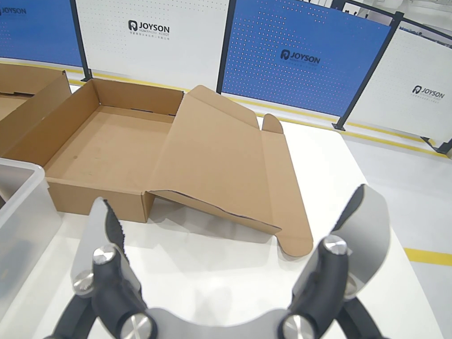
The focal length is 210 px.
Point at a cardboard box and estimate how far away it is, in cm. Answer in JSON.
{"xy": [116, 142], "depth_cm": 42.7}
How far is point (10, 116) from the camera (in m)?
0.344
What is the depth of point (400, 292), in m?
0.297
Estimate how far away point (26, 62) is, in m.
2.260
